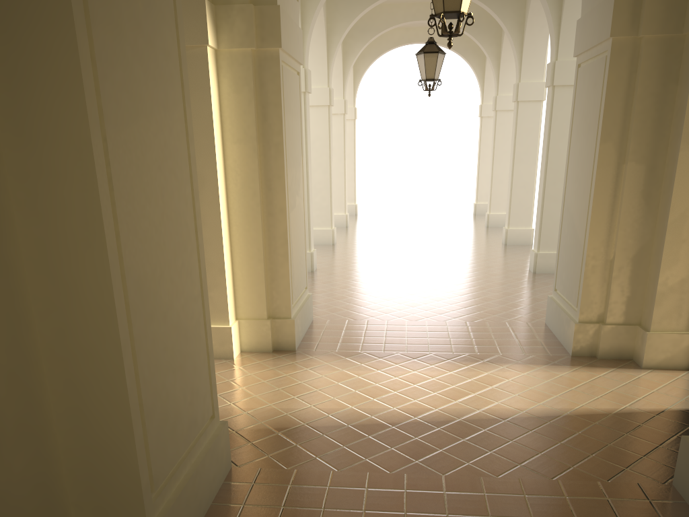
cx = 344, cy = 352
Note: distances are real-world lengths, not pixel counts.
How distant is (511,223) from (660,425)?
434 inches

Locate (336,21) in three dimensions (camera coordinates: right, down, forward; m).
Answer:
(-0.19, -8.18, 14.56)

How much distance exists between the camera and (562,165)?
37.8ft

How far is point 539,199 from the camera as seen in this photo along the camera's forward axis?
39.4 ft

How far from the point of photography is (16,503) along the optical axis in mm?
2941

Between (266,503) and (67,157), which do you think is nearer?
(67,157)

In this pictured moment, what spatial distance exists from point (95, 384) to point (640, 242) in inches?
243

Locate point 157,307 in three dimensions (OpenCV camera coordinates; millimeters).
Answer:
(-1109, -269, 3499)

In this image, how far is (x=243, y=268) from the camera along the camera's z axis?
7397mm

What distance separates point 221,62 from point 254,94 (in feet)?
1.58

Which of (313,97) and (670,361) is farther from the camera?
(313,97)

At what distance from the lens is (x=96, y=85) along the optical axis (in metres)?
2.79

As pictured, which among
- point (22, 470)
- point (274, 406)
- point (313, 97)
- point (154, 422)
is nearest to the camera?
point (22, 470)

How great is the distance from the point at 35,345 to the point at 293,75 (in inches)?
223

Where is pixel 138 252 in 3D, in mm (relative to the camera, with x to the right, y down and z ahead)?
(-1130, -550, 3229)

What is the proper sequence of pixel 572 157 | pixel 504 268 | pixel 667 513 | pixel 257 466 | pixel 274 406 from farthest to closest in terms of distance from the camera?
pixel 504 268 > pixel 572 157 > pixel 274 406 > pixel 257 466 > pixel 667 513

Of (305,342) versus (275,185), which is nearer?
(275,185)

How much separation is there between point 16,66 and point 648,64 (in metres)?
6.16

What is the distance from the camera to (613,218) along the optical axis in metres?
6.86

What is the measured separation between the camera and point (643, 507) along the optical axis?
14.0ft

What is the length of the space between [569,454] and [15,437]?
4159 mm

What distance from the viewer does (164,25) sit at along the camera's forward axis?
3.52 m

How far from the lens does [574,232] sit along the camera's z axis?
24.7 feet
